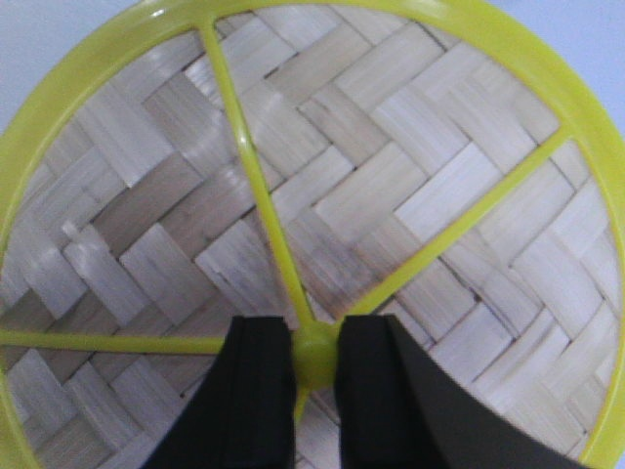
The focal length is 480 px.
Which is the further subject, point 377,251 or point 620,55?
point 620,55

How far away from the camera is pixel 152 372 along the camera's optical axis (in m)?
0.132

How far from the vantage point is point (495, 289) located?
141mm

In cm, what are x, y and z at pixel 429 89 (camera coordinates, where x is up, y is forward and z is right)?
(4.2, 15.3, 3.8)

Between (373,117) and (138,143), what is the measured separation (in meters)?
0.072

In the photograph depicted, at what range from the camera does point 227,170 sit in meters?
0.140

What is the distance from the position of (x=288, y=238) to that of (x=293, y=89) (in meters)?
0.048

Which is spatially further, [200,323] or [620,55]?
[620,55]

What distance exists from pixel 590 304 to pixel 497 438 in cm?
9.5

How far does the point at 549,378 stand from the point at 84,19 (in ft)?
0.813

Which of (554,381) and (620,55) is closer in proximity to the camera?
(554,381)

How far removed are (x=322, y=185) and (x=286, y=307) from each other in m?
0.037

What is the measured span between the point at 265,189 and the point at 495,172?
7.0 centimetres

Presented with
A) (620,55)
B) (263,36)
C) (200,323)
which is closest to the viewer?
(200,323)

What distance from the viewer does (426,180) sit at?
14.5cm

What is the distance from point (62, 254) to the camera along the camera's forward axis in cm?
13.9

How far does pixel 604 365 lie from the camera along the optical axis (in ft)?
0.476

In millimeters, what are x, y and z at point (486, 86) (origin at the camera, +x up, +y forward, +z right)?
(44, 156, 57)

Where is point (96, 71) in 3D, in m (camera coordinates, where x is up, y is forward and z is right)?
(0.047, 0.151, -0.066)

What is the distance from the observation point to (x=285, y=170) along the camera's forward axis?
0.142 meters

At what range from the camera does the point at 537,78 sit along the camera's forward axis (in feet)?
0.514

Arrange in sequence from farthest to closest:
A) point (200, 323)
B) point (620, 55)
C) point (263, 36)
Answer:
point (620, 55), point (263, 36), point (200, 323)

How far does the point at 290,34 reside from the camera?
0.511 feet
